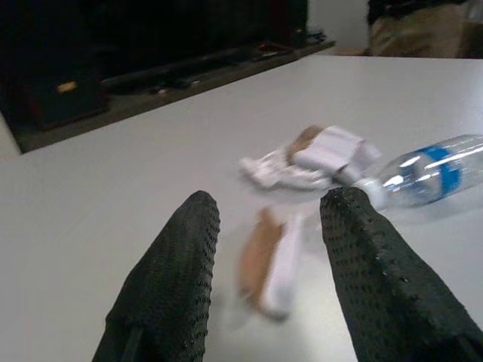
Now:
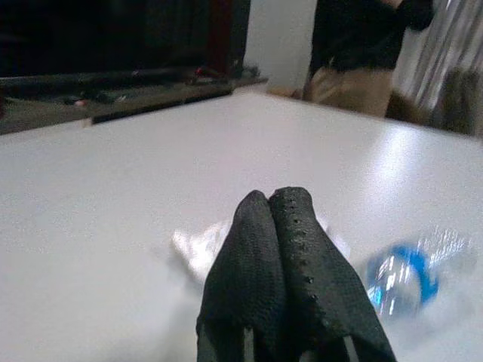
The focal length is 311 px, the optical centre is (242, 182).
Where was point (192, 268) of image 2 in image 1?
[255, 178]
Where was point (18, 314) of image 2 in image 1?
[146, 209]
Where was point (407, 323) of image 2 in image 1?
[435, 206]
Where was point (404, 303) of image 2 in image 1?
[430, 189]
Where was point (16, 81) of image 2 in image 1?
[114, 80]
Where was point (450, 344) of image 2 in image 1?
[472, 217]
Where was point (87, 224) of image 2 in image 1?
[180, 162]
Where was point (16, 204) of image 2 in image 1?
[132, 156]
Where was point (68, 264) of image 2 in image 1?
[171, 184]
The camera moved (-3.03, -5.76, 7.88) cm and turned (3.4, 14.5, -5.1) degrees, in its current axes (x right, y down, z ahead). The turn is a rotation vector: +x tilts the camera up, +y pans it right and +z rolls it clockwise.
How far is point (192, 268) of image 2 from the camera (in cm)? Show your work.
Same point in image 1: (255, 178)
Lens distortion: small
With the camera's turn undone = (255, 178) rotated by (-3.4, -14.5, 5.1) degrees = (175, 194)
Shift in y = 194 − 268 = -74 px
Pixels from centre = 194 − 182 = 12 px
Depth = (focal length × move down − pixels from centre × move ahead) / shift = (311 × (-5.76) − 12 × 7.88) / (-74) = (-1791.36 − 94.56) / (-74) = -1885.92 / (-74) = 25.5 cm
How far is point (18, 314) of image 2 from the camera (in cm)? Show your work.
Same point in image 1: (146, 209)
Lens distortion: small
With the camera's turn undone = (146, 209) rotated by (-3.4, -14.5, 5.1) degrees = (46, 219)
Shift in y = 219 − 314 = -95 px
Pixels from centre = 219 − 182 = 37 px
Depth = (focal length × move down − pixels from centre × move ahead) / shift = (311 × (-5.76) − 37 × 7.88) / (-95) = (-1791.36 − 291.56) / (-95) = -2082.92 / (-95) = 21.9 cm
